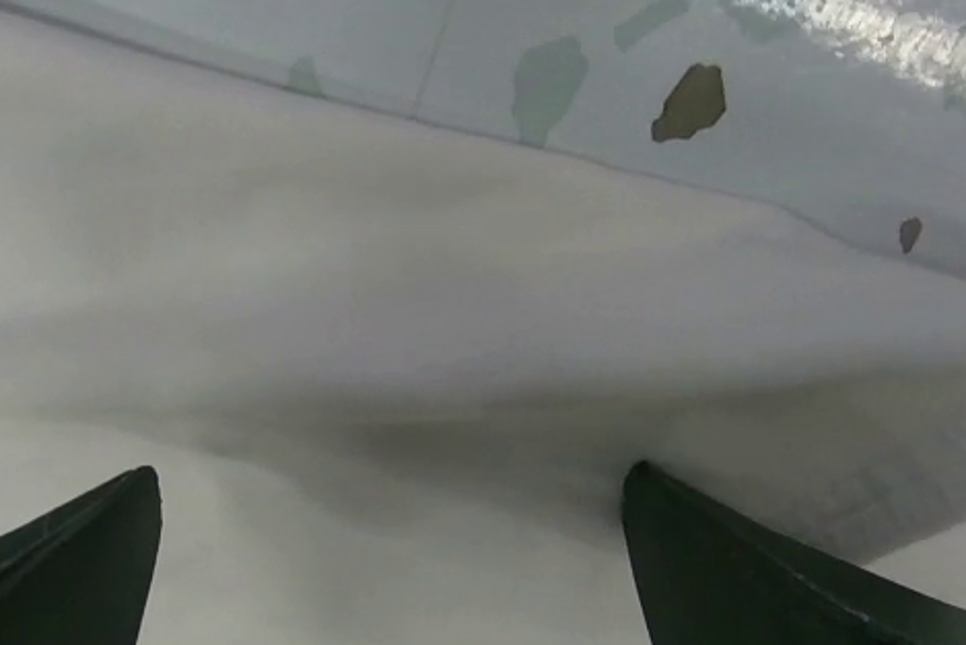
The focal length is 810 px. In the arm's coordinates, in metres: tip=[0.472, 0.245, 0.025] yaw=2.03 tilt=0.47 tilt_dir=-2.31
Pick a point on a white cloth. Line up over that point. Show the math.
White cloth: pixel (38, 260)
Where the gripper would land: (402, 455)
Offset right in the picture ≈ -0.071 m
Offset up in the picture ≈ 0.036 m
Picture right, in the arm's axes = (cos(yaw), sin(yaw)) = (cos(2.03), sin(2.03)) = (-0.443, 0.896)
Picture up, in the arm's axes = (-sin(yaw), cos(yaw)) = (-0.896, -0.443)
Move = offset right × picture right + offset up × picture up = -0.071 × (-0.443, 0.896) + 0.036 × (-0.896, -0.443) = (-0.001, -0.080) m
New position = tip + move = (0.472, 0.245) + (-0.001, -0.080) = (0.471, 0.165) m
Length of the move = √((-0.001)² + (-0.080)²) = 0.080 m
Lined up to begin with (within 0.02 m)? 0.080 ≥ 0.02, so no
